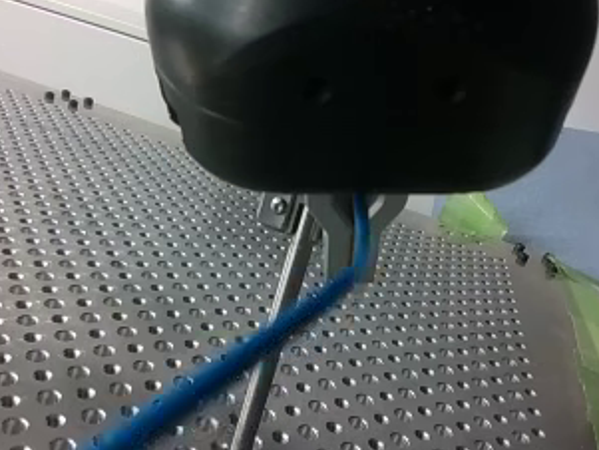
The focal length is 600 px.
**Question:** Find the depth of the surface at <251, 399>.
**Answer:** 21.5 cm

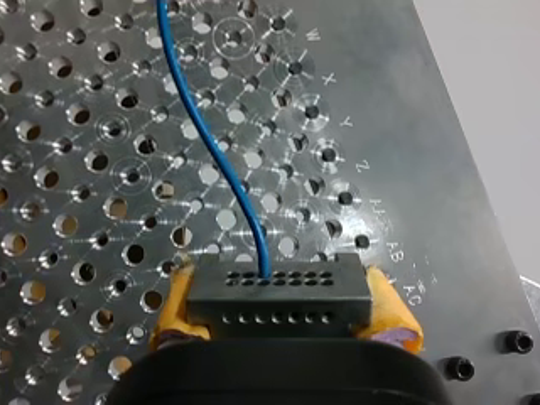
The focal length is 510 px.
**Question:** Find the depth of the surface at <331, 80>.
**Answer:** 22.2 cm

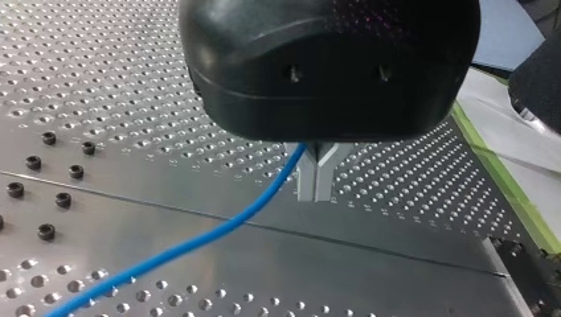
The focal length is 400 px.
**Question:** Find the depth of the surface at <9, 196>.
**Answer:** 27.3 cm

